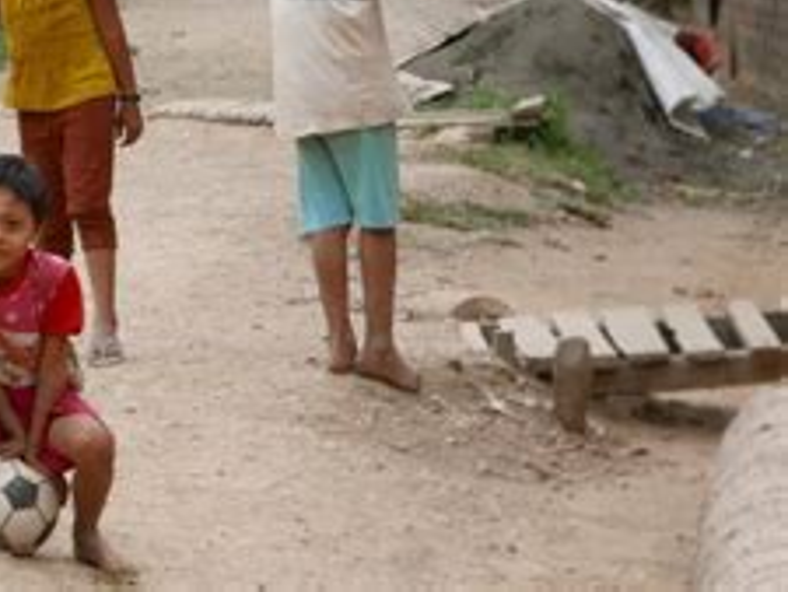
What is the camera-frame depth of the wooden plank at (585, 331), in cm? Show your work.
Edge pixels: (552, 314), (617, 358)
Real size across the line of sight ≈ 23.6 cm
Size in the image = √((617 - 552)² + (358 - 314)²) = 78 px
Focal length ≈ 4790 px
Distance = focal length · real size / size in the image = 4790 · 23.6 / 78 = 1449.3 cm
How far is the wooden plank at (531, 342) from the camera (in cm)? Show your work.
Edge pixels: (517, 315), (545, 361)
Real size across the line of sight ≈ 15.8 cm
Size in the image = √((545 - 517)² + (361 - 315)²) = 54 px
Distance = focal length · real size / size in the image = 4790 · 15.8 / 54 = 1401.5 cm
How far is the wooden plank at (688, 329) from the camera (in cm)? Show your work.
Edge pixels: (674, 304), (708, 355)
Real size across the line of sight ≈ 18.6 cm
Size in the image = √((708 - 674)² + (355 - 304)²) = 61 px
Distance = focal length · real size / size in the image = 4790 · 18.6 / 61 = 1460.6 cm
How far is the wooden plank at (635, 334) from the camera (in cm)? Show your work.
Edge pixels: (602, 312), (669, 354)
Real size across the line of sight ≈ 23.9 cm
Size in the image = √((669 - 602)² + (354 - 312)²) = 79 px
Distance = focal length · real size / size in the image = 4790 · 23.9 / 79 = 1449.1 cm
